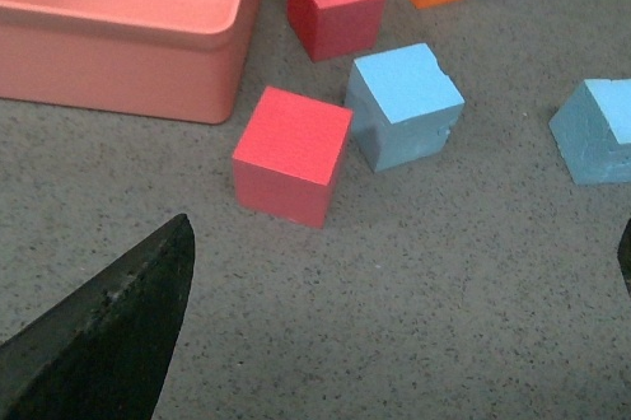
Toward the red foam cube located at (289,152): must the block located at (405,103) shift left or right in the frame? Format: JSON
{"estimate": "left"}

Looking at the gripper camera image, is the red foam cube located at (289,152) narrower than 0.085 metres? Format: JSON
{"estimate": true}

